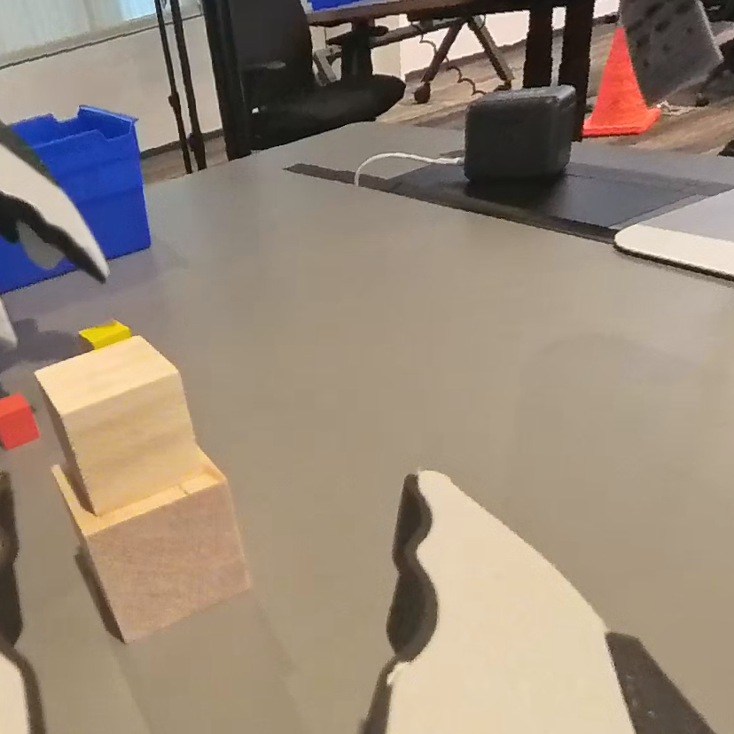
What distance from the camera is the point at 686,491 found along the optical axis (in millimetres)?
288

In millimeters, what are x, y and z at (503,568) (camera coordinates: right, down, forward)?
(18, 29, 103)

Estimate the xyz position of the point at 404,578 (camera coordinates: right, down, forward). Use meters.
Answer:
(0.005, 0.031, 0.101)

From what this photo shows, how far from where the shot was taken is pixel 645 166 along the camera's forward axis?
663mm

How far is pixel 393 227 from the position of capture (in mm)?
617

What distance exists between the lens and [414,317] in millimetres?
455

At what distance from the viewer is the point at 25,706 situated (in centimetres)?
6.5

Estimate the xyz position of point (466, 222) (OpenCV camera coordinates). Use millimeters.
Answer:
(66, -97, 604)

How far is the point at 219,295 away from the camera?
53.2 centimetres

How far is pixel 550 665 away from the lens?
3.34 inches

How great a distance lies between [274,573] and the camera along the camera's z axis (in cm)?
25.8

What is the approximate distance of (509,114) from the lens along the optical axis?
65.5cm
